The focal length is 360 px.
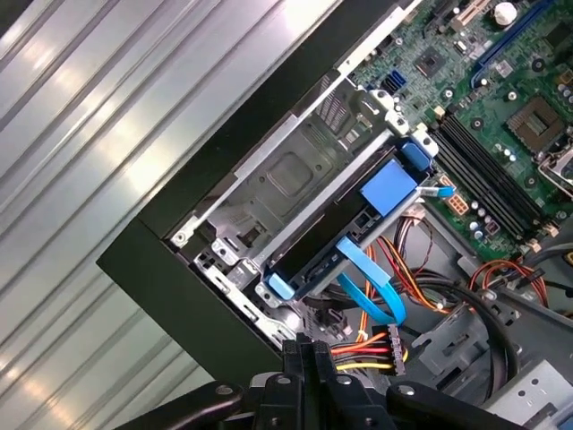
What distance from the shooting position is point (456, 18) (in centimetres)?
31.0

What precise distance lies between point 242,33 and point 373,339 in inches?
12.20

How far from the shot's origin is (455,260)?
0.350 metres

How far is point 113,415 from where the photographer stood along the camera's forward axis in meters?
0.383

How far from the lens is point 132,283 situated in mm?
190

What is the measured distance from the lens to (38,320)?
0.378m

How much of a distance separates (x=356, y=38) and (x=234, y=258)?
0.133 m

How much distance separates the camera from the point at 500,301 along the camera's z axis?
32.0 cm

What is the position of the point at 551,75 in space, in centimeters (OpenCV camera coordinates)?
(24.3, -13.2, 32.1)

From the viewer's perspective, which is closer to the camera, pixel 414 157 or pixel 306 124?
pixel 414 157

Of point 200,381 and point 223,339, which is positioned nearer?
point 223,339

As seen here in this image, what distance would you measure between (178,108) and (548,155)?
1.170ft

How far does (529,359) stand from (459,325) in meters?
0.060

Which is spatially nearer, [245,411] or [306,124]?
[245,411]

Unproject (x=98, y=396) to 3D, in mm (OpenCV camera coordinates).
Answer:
(-205, 193, 382)

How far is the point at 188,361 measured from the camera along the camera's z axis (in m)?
0.376

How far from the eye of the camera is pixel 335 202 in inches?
7.97

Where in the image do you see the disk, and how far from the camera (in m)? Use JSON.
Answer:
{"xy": [312, 236], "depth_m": 0.205}
